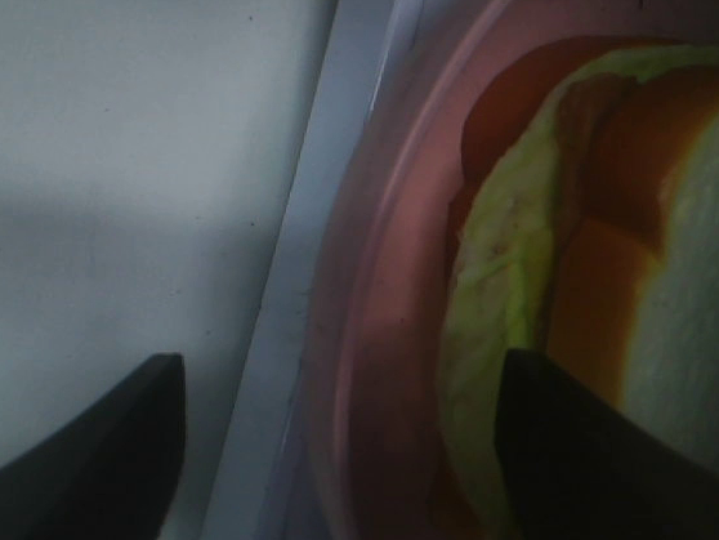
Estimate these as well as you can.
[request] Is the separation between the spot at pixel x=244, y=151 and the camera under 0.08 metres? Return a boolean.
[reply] False
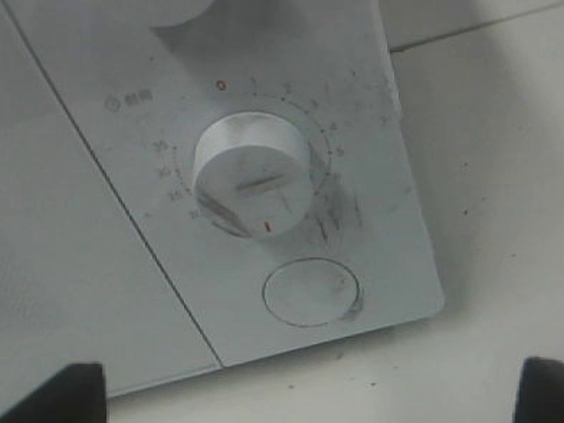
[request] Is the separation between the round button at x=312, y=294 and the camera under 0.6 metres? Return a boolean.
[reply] True
